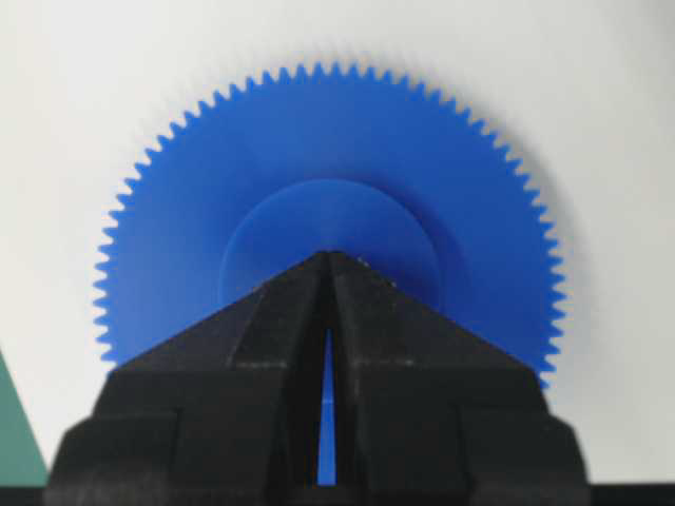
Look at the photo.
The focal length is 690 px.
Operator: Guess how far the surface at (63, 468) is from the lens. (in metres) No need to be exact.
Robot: 0.07 m.
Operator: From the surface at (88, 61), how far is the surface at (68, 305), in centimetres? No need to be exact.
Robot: 7 cm.
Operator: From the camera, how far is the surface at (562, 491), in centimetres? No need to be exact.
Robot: 7 cm.
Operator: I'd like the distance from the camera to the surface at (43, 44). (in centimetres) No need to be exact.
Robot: 19 cm.
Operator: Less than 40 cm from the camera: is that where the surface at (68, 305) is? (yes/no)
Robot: Yes.
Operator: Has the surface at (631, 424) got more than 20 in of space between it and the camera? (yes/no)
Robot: No.
